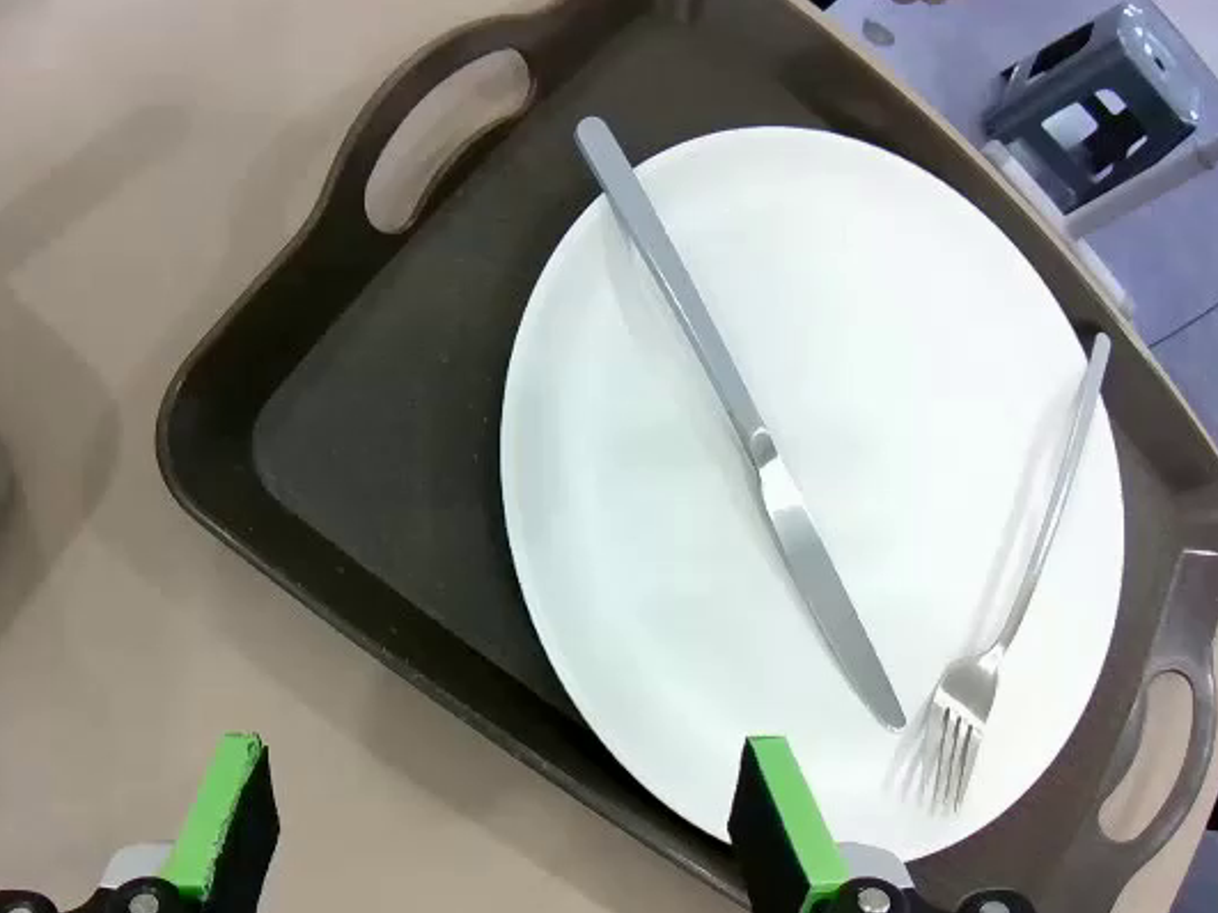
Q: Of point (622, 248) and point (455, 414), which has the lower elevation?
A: point (455, 414)
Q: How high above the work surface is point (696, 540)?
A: 16 mm
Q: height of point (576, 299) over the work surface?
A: 24 mm
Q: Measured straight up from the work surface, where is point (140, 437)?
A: 0 mm
